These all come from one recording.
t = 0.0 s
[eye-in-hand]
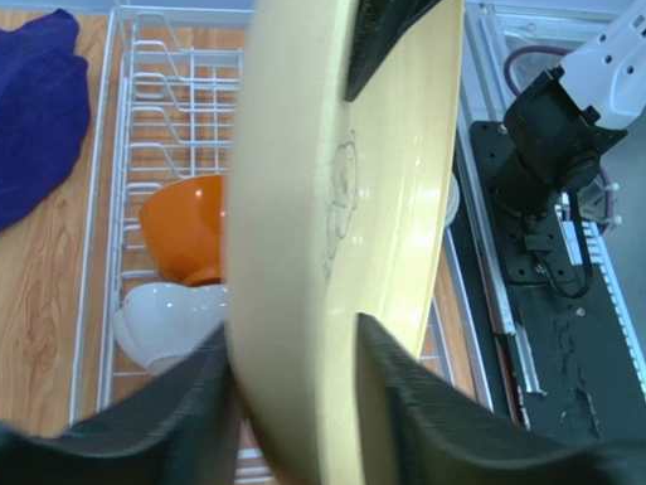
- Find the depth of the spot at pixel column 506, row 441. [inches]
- 2.7 inches
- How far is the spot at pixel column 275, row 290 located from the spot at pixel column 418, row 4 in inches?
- 4.3 inches
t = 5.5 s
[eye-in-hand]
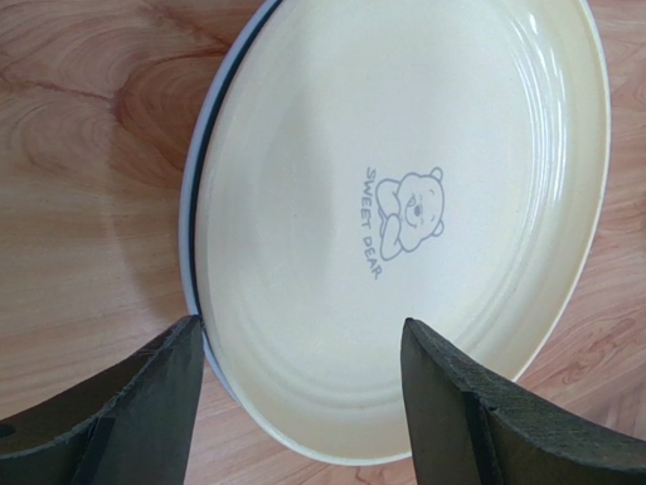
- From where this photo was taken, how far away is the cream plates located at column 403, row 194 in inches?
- 8.5 inches
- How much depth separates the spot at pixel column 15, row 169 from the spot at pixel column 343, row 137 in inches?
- 1.7 inches
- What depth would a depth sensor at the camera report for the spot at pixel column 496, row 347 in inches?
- 10.3 inches
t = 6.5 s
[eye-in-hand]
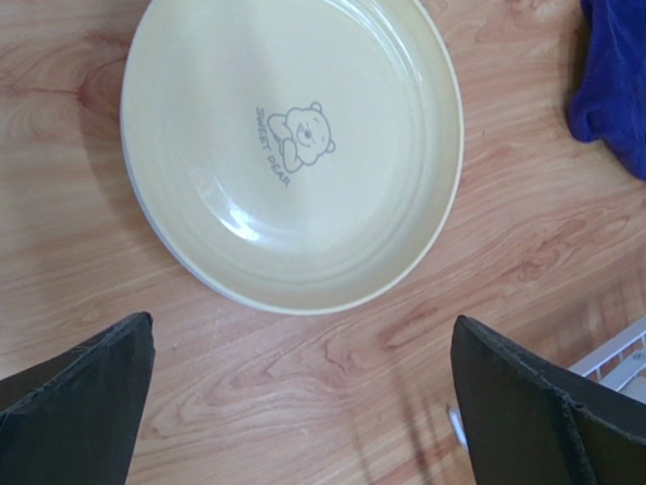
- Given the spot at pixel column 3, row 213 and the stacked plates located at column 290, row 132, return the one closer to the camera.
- the spot at pixel column 3, row 213
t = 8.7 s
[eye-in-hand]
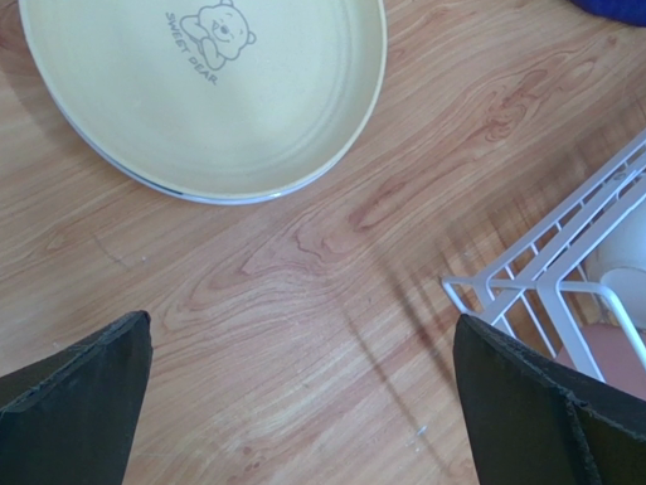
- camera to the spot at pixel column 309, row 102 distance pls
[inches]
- 13.2 inches
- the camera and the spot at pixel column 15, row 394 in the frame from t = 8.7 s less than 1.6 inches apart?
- no
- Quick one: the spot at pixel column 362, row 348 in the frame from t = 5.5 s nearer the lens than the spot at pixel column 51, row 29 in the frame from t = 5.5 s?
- no
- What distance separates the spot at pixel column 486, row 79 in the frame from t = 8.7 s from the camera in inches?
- 16.0 inches
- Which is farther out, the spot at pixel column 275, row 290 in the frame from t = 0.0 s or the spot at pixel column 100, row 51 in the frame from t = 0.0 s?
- the spot at pixel column 100, row 51 in the frame from t = 0.0 s
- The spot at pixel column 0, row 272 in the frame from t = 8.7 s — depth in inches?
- 10.9 inches
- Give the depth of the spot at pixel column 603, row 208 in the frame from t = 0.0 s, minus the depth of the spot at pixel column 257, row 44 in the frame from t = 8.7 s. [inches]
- 10.3 inches
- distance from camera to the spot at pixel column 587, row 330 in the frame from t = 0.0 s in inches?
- 19.9 inches
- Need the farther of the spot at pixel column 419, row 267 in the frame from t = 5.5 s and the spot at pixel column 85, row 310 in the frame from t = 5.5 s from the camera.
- the spot at pixel column 419, row 267 in the frame from t = 5.5 s
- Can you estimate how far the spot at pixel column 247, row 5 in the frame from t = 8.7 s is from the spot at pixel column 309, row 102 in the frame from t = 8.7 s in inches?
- 2.6 inches
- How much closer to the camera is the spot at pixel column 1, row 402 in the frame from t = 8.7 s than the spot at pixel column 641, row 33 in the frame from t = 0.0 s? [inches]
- 12.4 inches
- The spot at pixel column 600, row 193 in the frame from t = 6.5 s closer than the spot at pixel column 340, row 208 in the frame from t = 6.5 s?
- no
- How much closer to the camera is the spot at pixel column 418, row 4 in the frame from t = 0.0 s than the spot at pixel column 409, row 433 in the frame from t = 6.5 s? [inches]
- 8.0 inches
